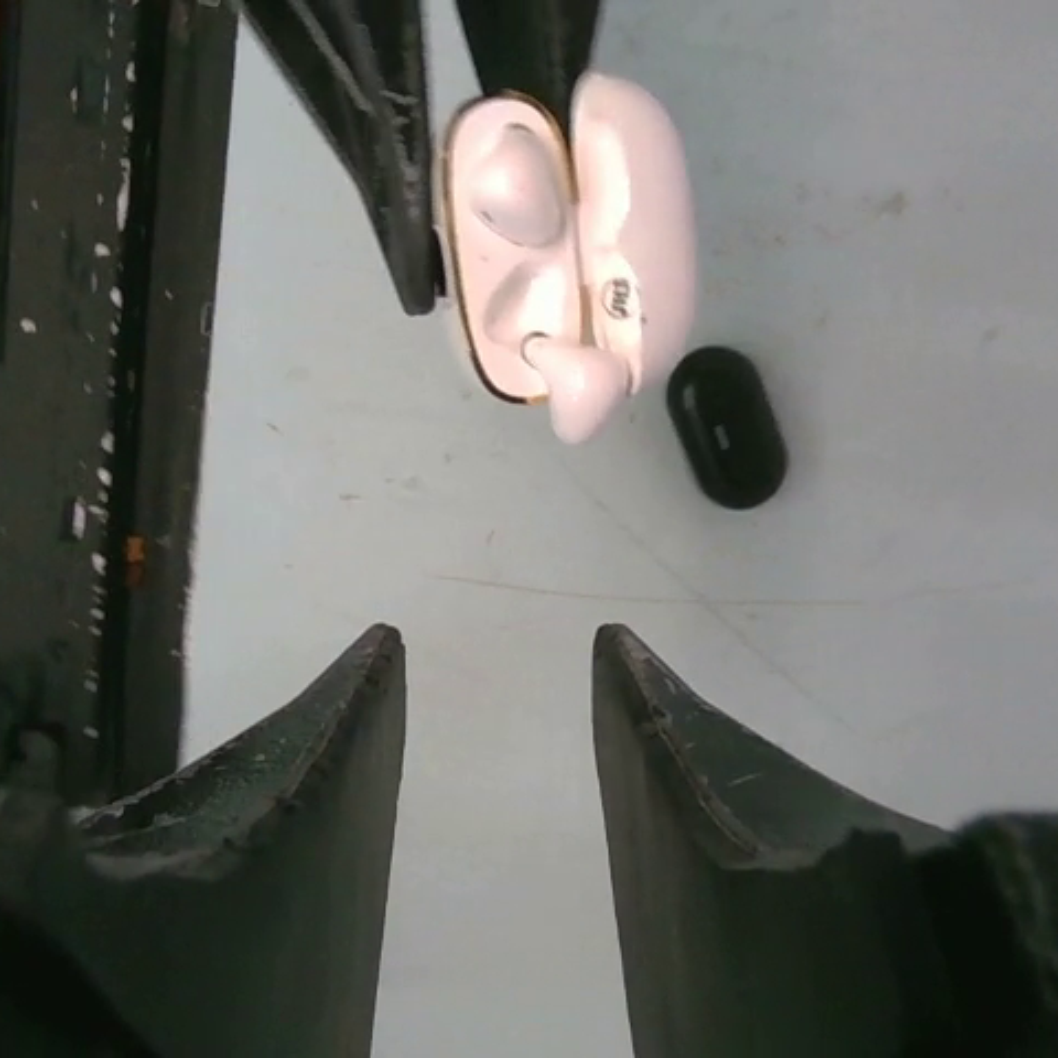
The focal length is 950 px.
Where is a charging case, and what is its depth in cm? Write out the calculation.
Location: (565, 199)
Endpoints: (549, 115), (597, 427)
Apparent size = √((597 - 549)² + (427 - 115)²) = 316 px
Actual size ≈ 5.3 cm
Depth = focal length × actual size / apparent size = 950 × 5.3 / 316 = 15.9 cm
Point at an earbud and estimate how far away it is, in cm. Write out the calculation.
Location: (585, 373)
Endpoints: (550, 392), (625, 361)
Apparent size = √((625 - 550)² + (392 - 361)²) = 81 px
Actual size ≈ 1.4 cm
Depth = focal length × actual size / apparent size = 950 × 1.4 / 81 = 16.4 cm
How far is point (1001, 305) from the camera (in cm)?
40.3
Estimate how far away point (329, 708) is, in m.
0.106
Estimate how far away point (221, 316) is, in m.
0.358
